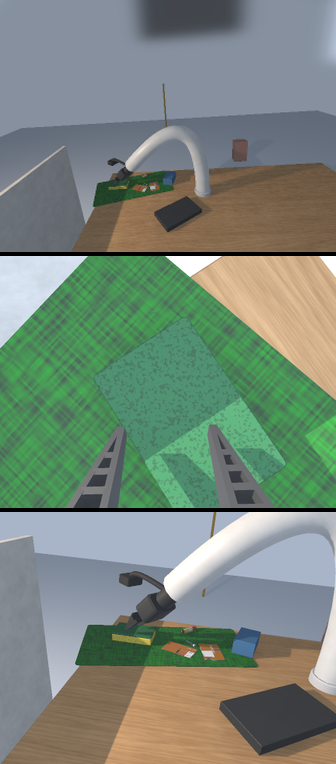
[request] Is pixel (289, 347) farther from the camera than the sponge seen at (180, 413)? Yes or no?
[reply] Yes.
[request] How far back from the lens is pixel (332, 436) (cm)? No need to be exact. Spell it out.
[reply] Fifteen centimetres.
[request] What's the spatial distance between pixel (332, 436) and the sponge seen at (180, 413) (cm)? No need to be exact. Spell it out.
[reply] Eleven centimetres.
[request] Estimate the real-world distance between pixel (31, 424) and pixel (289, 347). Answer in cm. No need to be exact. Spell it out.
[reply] Twenty centimetres.
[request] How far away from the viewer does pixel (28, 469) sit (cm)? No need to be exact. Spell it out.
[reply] Fifteen centimetres.
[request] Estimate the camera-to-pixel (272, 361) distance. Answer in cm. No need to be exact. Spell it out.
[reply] Fifteen centimetres.
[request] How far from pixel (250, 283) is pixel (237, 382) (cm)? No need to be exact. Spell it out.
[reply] Eight centimetres.
